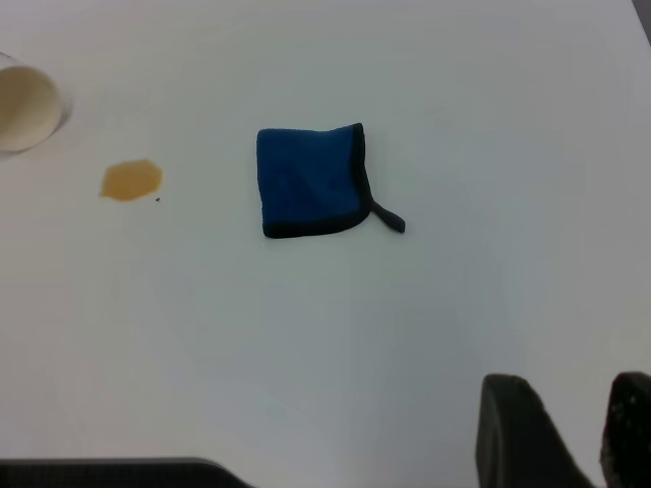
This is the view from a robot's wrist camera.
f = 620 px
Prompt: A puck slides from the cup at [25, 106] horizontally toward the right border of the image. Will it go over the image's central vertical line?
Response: yes

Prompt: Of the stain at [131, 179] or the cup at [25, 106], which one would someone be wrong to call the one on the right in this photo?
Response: the cup

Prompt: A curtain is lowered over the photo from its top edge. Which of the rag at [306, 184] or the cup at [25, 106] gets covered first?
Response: the cup

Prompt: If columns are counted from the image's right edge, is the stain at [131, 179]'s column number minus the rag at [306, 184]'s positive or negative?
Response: positive

